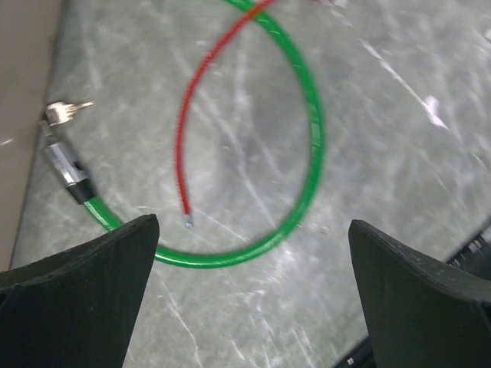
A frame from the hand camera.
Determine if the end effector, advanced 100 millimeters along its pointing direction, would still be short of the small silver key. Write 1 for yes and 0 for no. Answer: 1
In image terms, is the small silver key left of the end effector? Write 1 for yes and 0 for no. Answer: 1
